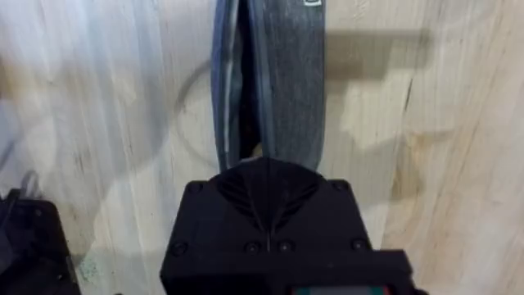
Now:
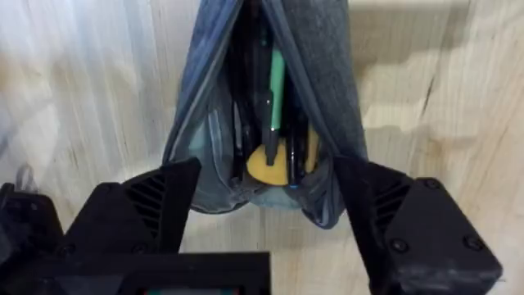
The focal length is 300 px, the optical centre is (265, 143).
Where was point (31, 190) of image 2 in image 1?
[35, 196]
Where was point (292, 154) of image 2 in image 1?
moved
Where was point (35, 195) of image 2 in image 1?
[39, 201]
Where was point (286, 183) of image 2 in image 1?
moved
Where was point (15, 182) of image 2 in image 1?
[20, 189]
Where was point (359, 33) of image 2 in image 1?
[346, 39]
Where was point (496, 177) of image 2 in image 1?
[473, 166]
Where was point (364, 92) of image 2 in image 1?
[352, 92]
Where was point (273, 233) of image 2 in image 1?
hidden
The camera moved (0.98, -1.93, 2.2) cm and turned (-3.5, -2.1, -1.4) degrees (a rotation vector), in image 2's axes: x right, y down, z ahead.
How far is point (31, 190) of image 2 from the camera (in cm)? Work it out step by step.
Same point in image 1: (35, 196)
Lens distortion: small
Corrected for the turn = (35, 196) rotated by (3.5, 2.1, 1.4) degrees = (53, 171)
Parallax in x = 53 - 31 = 22 px
Pixels from centre = 53 - 265 = -212 px
Depth = (focal length * move right - pixels from centre * move ahead) / parallax = (300 * 0.98 - (-212) * 2.2) / 22 = (294 - (-466.4)) / 22 = 760.4 / 22 = 34.6 cm
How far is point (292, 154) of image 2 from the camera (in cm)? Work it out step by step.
Same point in image 1: it moved, so can't triangulate
Depth by eye: about 23.5 cm
